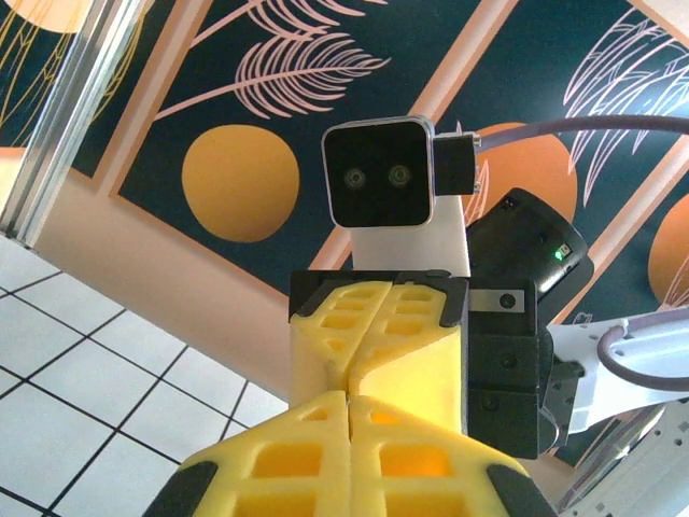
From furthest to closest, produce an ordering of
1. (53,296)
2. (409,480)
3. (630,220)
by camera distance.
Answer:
(630,220), (53,296), (409,480)

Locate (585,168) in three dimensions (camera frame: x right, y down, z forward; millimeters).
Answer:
(360, -137, 626)

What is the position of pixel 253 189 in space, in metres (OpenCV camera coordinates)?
(-0.134, -0.108, 0.643)

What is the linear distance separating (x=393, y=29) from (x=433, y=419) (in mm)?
597

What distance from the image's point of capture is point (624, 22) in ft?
1.885

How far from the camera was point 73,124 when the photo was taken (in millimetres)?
604

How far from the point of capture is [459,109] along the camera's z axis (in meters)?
0.608

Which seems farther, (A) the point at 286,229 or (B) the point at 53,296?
(A) the point at 286,229

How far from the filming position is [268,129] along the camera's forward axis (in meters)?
0.620

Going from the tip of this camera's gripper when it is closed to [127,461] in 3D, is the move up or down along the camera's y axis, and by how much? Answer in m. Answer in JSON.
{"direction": "down", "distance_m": 0.157}

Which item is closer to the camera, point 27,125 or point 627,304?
point 27,125

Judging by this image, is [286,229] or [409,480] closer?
[409,480]

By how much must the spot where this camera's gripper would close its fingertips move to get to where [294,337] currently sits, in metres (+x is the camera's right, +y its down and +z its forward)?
(-0.015, -0.012, 0.028)

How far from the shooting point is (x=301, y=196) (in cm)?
64.5

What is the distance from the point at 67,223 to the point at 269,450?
72.6 centimetres

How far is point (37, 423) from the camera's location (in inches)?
15.08

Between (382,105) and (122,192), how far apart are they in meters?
0.413

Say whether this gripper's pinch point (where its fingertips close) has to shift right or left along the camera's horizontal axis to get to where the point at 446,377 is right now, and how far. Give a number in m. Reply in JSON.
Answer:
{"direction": "right", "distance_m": 0.025}

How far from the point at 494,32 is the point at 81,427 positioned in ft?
2.240

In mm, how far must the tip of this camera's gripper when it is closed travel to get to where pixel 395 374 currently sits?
15

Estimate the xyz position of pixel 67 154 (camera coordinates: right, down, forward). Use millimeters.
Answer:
(-406, -157, 622)

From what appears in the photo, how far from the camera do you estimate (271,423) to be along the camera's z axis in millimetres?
76

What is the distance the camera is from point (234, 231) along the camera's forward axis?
0.660 meters

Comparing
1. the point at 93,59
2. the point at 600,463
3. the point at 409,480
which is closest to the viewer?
the point at 409,480

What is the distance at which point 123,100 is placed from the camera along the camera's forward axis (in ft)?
2.006

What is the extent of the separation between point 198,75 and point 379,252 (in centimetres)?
53.5

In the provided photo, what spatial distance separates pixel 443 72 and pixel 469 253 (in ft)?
1.466
